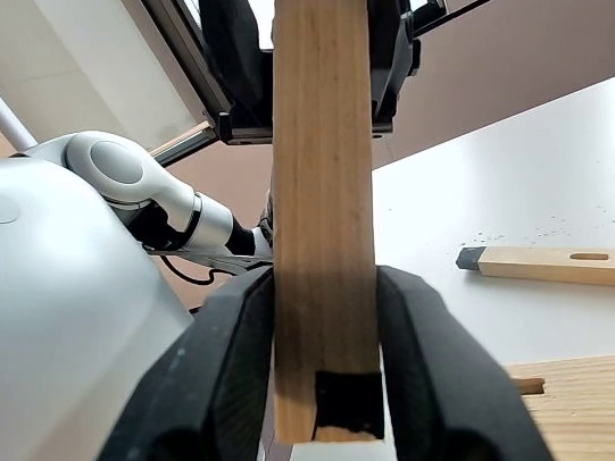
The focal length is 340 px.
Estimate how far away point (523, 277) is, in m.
0.374
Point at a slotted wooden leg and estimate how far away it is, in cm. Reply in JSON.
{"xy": [323, 125], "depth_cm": 11.1}
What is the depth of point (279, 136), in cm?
11.3
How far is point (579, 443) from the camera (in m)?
0.215
